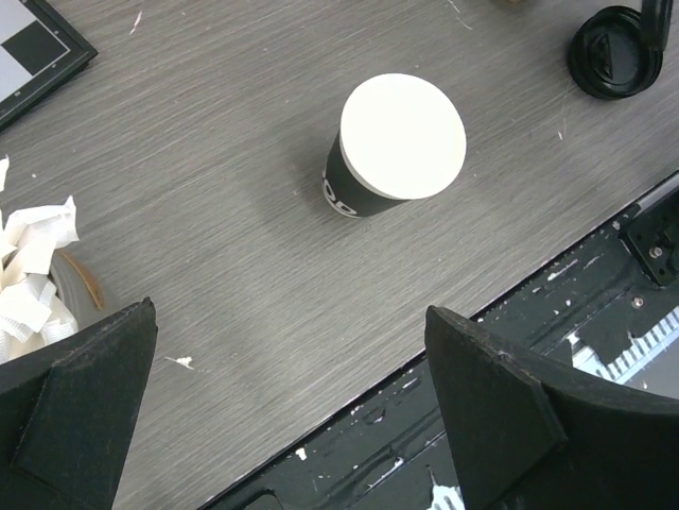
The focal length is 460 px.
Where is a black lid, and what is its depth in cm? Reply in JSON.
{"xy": [613, 63], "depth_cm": 46.7}
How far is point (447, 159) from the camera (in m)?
0.307
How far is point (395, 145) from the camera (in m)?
0.302
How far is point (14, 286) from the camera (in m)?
0.147
